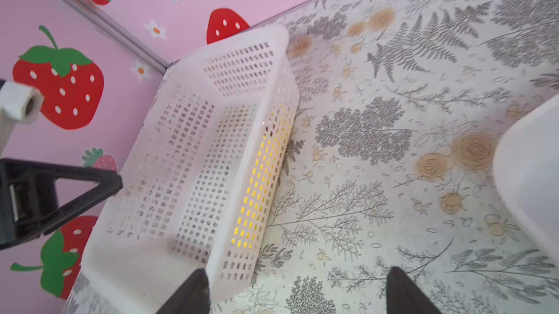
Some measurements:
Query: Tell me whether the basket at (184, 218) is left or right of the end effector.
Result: left
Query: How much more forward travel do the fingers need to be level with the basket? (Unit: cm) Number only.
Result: 27.9
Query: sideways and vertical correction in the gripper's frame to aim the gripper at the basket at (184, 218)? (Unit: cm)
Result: 18.9 left, 22.9 down
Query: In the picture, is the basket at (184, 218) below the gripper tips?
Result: no
